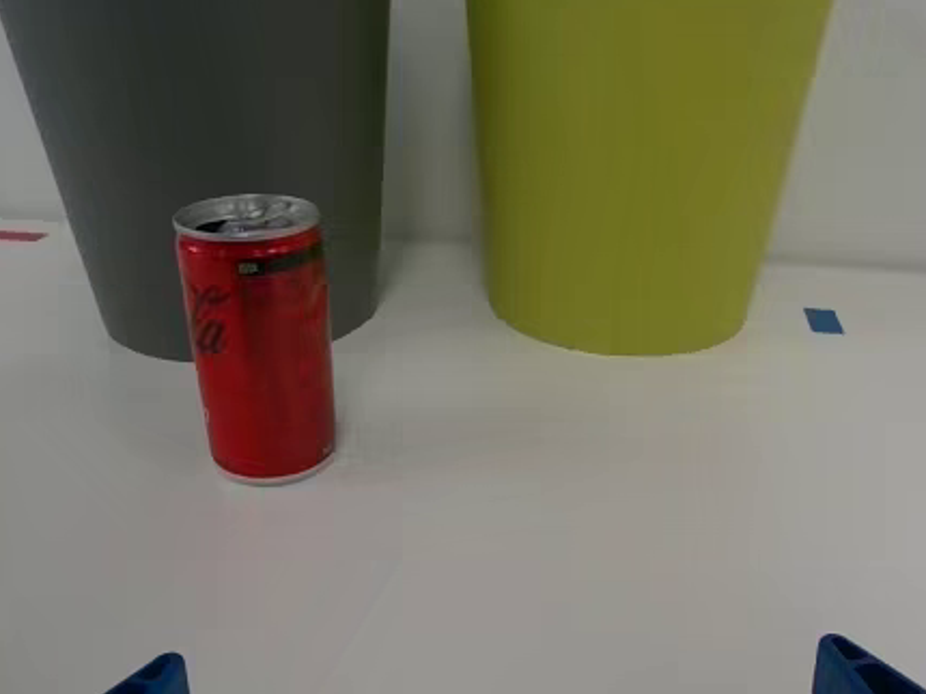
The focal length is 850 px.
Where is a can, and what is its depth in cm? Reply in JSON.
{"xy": [253, 289], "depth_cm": 29.8}
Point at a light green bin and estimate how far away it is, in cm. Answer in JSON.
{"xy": [644, 70], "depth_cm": 37.1}
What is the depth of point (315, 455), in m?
0.345
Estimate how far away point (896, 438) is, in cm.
38.5
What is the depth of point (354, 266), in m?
0.456
